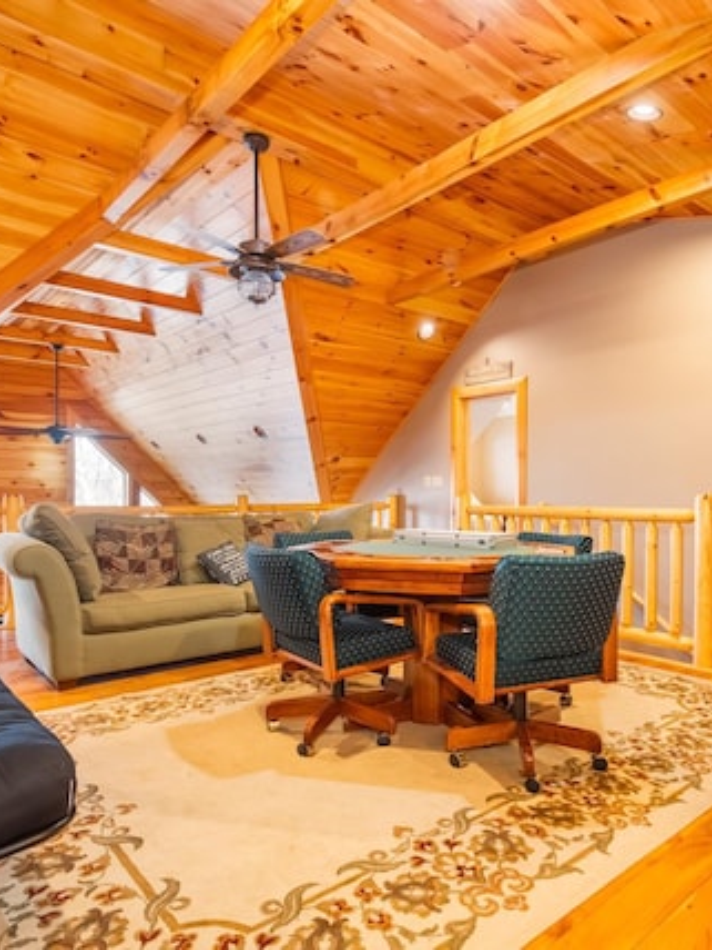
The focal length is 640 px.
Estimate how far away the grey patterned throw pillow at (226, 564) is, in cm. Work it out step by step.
Edges: (198, 564), (247, 564)
Real size ≈ 31.2 cm
Size in pixels = 247 − 198 = 49 px
Depth = focal length × real size ÷ size in pixels = 640 × 31.2 ÷ 49 = 407.5 cm
